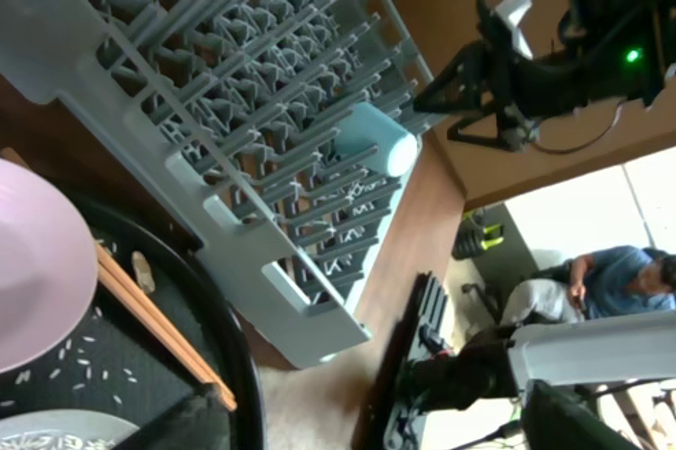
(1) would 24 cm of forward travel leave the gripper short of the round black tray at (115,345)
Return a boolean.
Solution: False
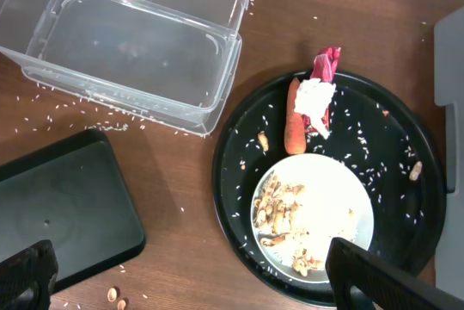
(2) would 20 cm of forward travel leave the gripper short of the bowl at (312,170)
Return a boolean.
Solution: True
